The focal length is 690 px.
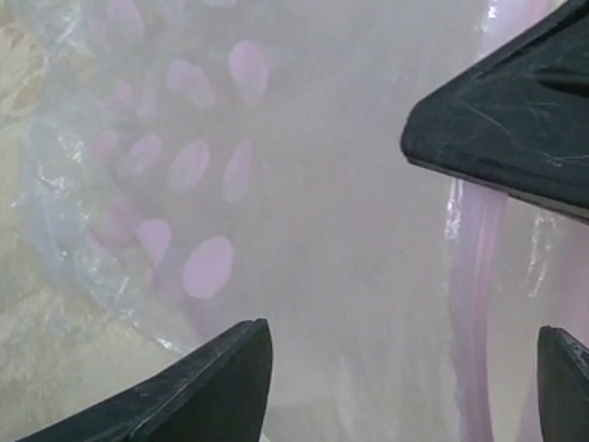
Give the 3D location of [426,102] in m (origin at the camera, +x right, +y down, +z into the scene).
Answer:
(0.030, -0.027, 0.151)

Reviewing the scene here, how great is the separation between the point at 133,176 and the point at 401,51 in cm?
16.4

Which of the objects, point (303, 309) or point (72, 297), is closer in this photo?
point (303, 309)

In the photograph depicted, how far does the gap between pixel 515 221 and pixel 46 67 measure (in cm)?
28.2

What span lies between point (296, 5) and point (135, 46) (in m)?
0.10

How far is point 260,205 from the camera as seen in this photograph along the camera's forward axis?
386 millimetres

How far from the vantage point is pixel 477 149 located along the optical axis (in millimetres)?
140

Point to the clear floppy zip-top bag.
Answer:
[358,159]

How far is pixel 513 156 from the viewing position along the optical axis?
0.13m

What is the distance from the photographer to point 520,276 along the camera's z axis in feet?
1.11

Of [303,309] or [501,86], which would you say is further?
[303,309]

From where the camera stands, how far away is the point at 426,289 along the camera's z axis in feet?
1.14

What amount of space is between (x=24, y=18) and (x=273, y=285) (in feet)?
0.71

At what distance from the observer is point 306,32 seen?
1.282ft

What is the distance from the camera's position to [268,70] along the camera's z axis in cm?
39.4

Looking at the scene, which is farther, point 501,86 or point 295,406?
point 295,406

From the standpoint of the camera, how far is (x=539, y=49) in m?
0.14

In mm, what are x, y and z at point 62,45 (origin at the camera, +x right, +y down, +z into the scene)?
(-130, -101, 428)
